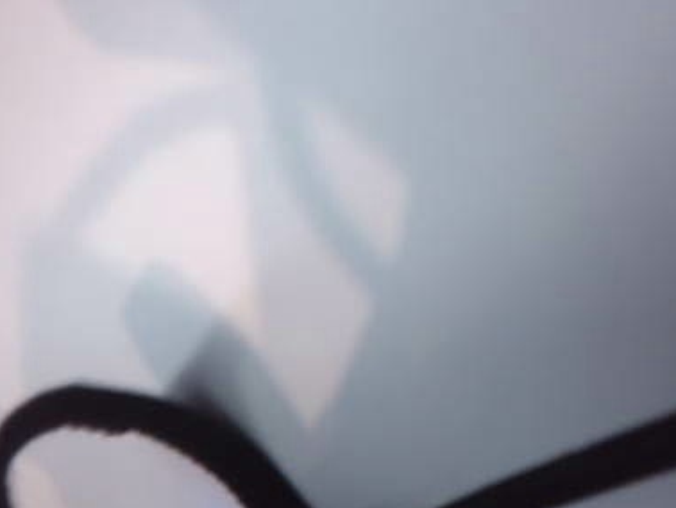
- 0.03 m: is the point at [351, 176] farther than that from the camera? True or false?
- True
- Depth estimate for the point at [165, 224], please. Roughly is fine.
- The camera is 0.08 m from the point at [165, 224].
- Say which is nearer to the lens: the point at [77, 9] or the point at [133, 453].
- That's the point at [77, 9].
